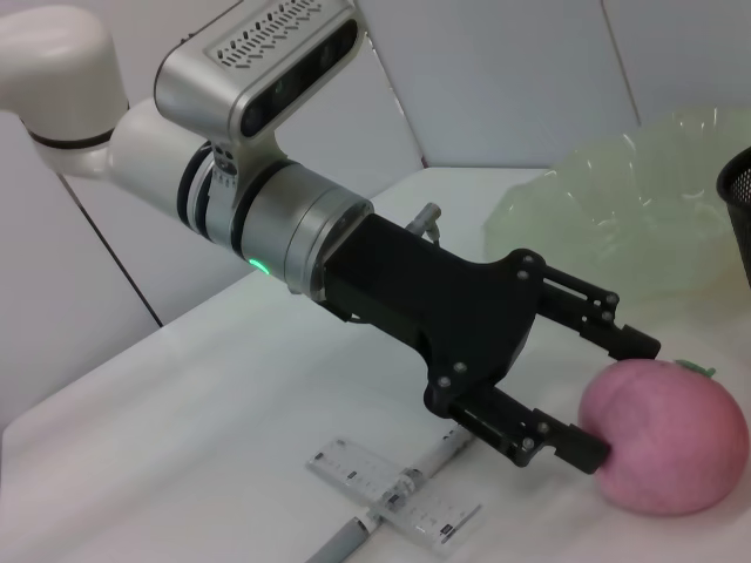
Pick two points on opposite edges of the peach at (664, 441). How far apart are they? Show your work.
Actual size: about 6.2 cm
Opposite edges: (664, 361), (664, 515)
Size in pixels = 515 - 361 = 154 px
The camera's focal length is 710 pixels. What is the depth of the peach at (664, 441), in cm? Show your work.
Depth = focal length * actual size / size in pixels = 710 * 6.2 / 154 = 28.6 cm
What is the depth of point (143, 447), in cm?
57.4
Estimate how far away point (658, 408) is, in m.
0.283
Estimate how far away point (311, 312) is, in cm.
67.6
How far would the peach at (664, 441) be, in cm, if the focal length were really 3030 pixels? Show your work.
Depth = focal length * actual size / size in pixels = 3030 * 6.2 / 154 = 122.0 cm
